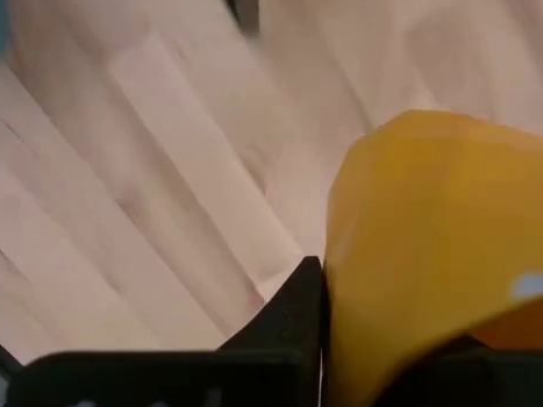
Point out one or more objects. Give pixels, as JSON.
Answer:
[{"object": "orange mug", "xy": [476, 250]}]

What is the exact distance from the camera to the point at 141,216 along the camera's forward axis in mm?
280

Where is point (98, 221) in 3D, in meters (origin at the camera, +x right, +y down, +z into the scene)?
(-0.124, 0.013, 0.280)

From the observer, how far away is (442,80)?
0.26m

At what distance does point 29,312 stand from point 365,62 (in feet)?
1.01

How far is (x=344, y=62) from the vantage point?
0.835ft

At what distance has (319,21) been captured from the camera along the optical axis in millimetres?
247

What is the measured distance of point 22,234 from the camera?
0.28 meters

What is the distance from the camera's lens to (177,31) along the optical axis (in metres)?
0.25

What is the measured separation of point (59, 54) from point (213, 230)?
15.2cm

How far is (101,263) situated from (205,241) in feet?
0.26

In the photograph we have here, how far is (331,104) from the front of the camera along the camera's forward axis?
262mm

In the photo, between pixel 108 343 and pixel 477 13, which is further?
pixel 108 343

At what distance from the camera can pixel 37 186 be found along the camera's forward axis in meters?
0.27

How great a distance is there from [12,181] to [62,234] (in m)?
0.05

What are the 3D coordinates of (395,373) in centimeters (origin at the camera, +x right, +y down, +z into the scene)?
(2.1, 2.9, 6.2)
